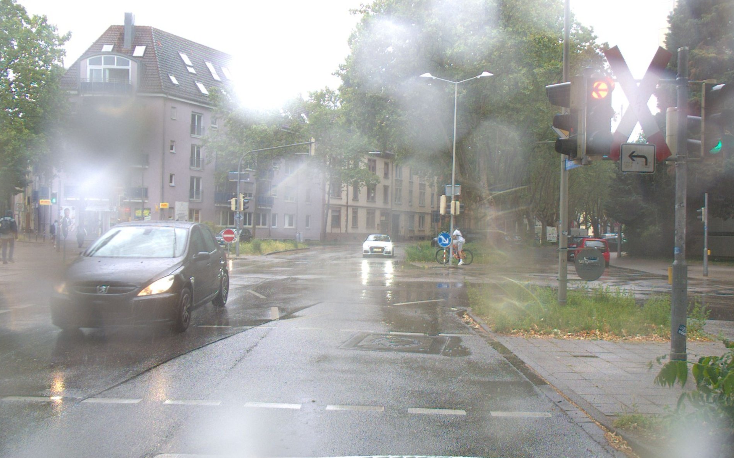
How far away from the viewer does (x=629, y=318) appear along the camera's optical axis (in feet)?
32.5

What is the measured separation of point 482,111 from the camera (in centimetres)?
3464

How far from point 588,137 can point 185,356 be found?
17.0 ft

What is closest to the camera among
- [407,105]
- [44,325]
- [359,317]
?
[44,325]

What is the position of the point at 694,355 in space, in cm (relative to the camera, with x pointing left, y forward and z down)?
(-407, 769, 150)

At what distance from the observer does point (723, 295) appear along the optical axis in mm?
6708

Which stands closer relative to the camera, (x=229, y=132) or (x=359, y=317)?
(x=359, y=317)

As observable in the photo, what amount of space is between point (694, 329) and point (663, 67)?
4.34 m

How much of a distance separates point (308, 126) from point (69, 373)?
5808cm

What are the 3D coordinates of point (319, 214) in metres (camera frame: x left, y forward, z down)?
(5.55, 72.37, -1.60)

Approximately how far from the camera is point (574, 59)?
705cm

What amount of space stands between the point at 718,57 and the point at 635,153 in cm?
127

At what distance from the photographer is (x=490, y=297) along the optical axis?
1078 centimetres

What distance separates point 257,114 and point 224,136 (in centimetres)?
611

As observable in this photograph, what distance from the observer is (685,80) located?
691cm

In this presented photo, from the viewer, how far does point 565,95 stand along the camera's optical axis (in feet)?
23.5

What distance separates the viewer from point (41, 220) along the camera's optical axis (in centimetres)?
6307

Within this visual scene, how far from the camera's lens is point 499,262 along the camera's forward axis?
3208 centimetres

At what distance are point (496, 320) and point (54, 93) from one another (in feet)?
115

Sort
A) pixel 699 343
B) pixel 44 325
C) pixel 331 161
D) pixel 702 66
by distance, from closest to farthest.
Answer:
pixel 702 66, pixel 44 325, pixel 699 343, pixel 331 161

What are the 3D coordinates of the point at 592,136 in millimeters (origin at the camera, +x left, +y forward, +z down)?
(-2557, 7027, -1005)

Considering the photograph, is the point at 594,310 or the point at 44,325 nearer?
the point at 44,325

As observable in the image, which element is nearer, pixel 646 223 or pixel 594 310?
pixel 594 310
